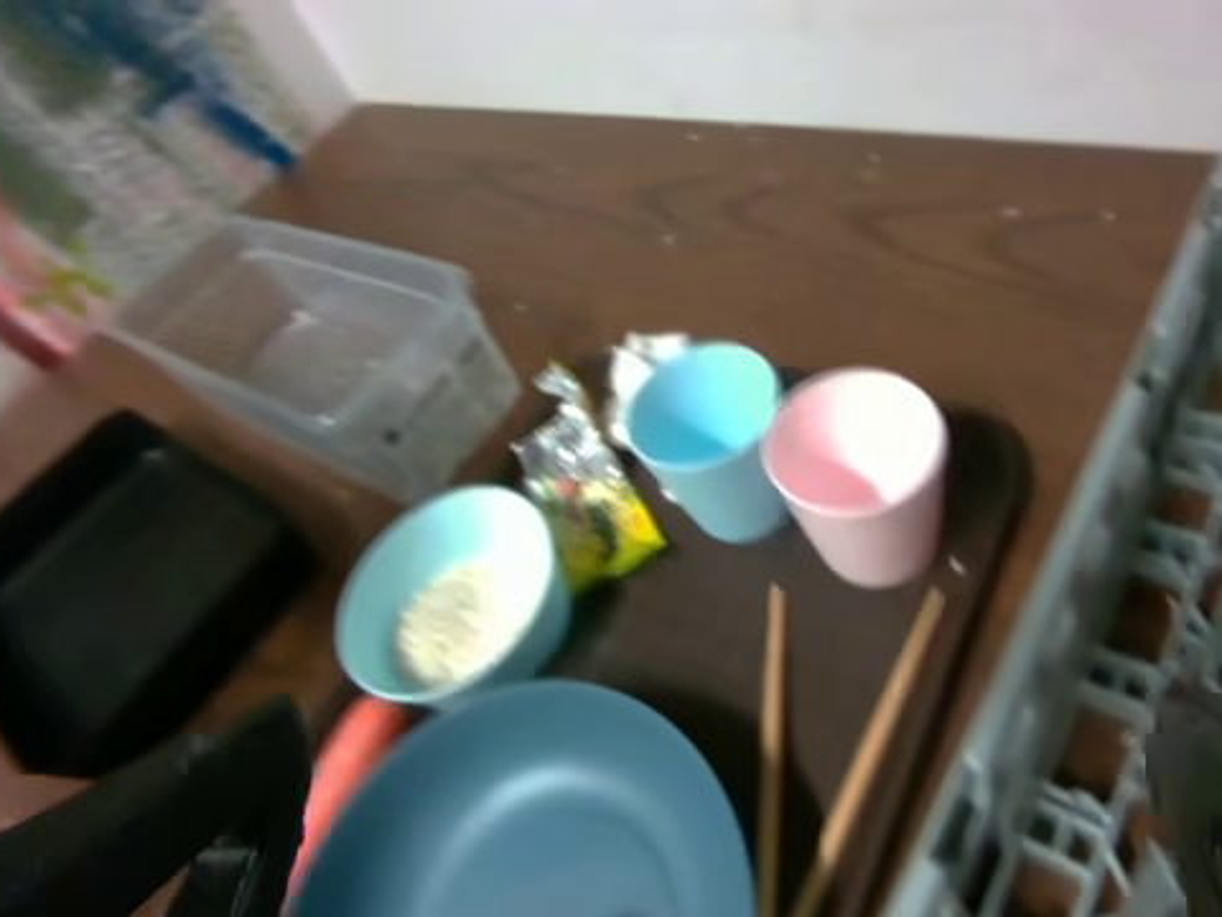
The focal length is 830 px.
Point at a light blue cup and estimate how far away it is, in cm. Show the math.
Pixel: (701, 411)
Edges: (701, 345), (709, 533)
Apparent size = √((709 - 701)² + (533 - 345)²) = 188 px
Real size ≈ 9.5 cm
Depth = focal length · real size / apparent size = 830 · 9.5 / 188 = 41.9 cm
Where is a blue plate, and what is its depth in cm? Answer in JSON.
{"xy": [543, 811], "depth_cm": 37.1}
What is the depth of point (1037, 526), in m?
0.393
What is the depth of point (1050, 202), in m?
0.528
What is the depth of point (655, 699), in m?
0.394
